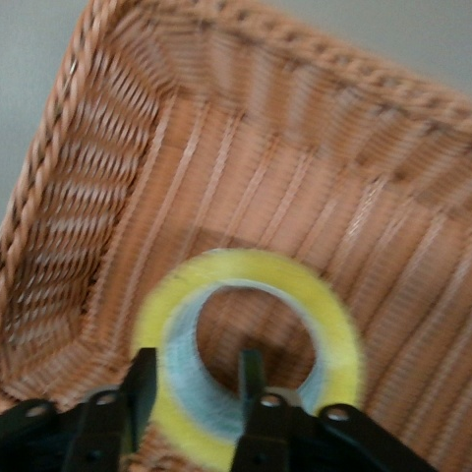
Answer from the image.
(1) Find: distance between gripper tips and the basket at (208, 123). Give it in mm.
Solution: 150mm
